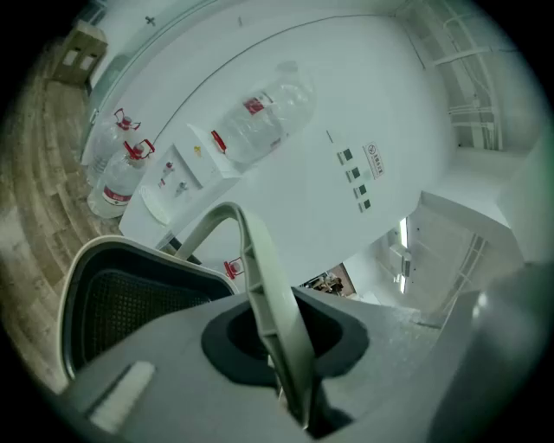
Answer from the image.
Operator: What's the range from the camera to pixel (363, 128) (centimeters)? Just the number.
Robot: 63.1
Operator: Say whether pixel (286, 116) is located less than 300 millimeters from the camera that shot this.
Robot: No.
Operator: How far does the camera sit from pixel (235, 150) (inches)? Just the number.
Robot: 18.8
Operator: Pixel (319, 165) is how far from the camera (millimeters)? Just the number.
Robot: 721
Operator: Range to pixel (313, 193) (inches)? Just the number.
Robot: 30.9
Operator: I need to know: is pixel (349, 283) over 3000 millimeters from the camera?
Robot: Yes.
